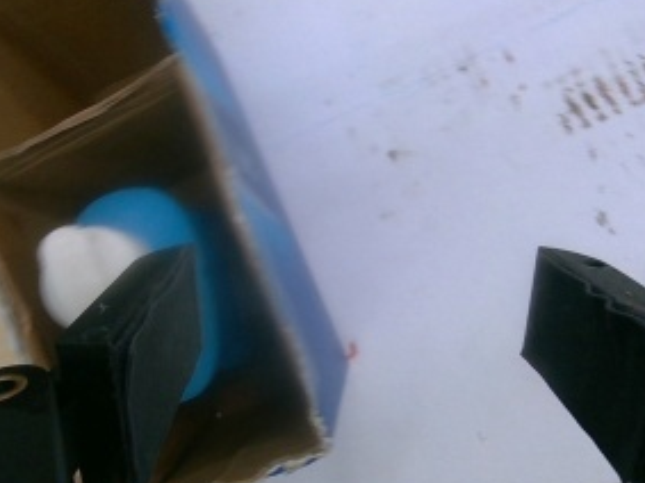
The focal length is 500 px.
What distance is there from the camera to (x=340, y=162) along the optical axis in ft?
1.11

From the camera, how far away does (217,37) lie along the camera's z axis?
13.80 inches

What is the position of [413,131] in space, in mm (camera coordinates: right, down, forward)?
(62, -75, 338)

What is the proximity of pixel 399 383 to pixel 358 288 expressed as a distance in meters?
0.07

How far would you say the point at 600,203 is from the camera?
0.33 metres

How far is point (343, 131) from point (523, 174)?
124 millimetres

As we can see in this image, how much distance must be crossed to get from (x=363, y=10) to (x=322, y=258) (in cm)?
17.5

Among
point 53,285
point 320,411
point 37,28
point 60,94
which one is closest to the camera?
point 53,285

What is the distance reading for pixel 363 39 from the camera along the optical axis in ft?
1.13

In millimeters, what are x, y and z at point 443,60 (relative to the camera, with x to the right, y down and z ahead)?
(82, -124, 339)

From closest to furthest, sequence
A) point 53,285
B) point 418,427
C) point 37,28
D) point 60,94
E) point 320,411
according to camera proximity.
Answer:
point 53,285 → point 320,411 → point 37,28 → point 60,94 → point 418,427

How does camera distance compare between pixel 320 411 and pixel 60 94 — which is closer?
pixel 320 411

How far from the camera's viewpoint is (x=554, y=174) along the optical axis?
330mm

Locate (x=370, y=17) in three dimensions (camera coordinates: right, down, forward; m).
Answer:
(0.033, -0.156, 0.344)

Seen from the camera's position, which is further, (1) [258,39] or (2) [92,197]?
(1) [258,39]

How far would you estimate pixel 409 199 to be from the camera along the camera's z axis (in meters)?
0.34

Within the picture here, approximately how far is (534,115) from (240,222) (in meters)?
0.24

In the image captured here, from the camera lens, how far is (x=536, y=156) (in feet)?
1.09

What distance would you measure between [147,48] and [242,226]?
215 mm

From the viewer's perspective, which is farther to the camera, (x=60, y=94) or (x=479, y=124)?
(x=479, y=124)

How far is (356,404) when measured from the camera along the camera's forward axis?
332 millimetres

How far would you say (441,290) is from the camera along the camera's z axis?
1.088 feet

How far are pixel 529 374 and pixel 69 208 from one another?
0.969 ft
